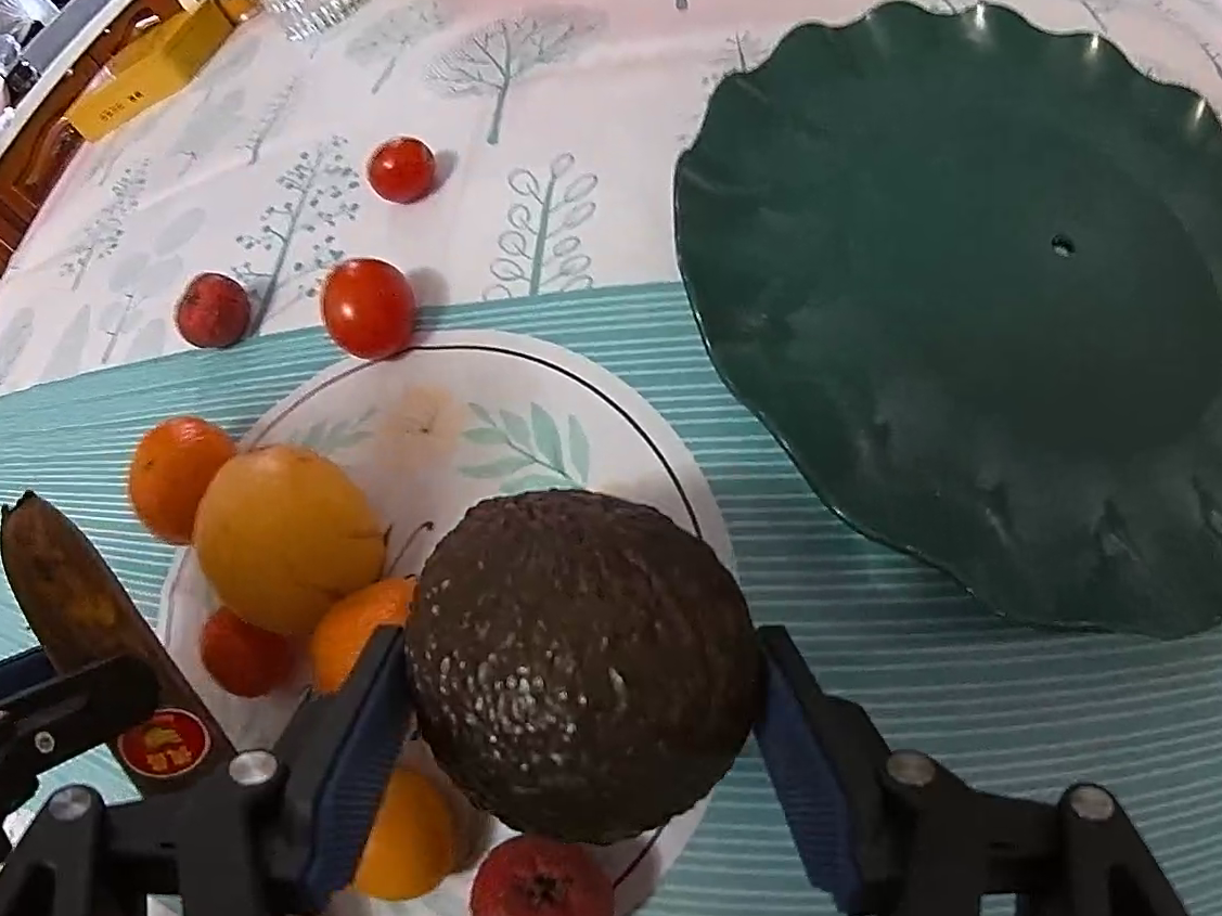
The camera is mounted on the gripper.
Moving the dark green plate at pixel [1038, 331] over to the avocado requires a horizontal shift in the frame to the left.
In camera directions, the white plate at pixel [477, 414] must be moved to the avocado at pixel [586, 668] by 3.2 cm right, 4.2 cm down and 11.6 cm back.
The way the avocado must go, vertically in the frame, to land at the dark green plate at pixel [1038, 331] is up.
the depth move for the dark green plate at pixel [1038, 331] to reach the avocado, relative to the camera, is closer
